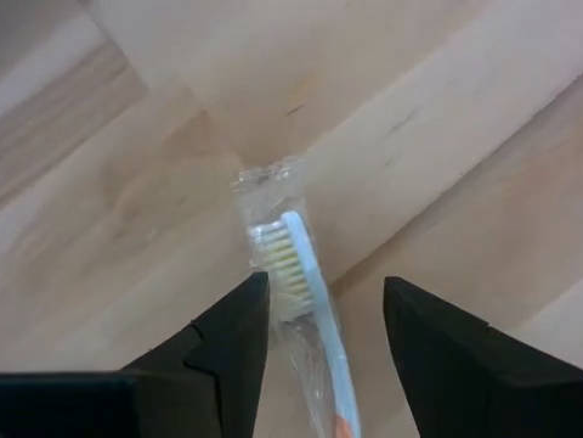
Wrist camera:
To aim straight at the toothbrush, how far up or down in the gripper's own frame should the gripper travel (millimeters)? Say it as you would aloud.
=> Nine millimetres up.
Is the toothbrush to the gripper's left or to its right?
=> Left.
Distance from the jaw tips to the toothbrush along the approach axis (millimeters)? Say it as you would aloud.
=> Seventeen millimetres.
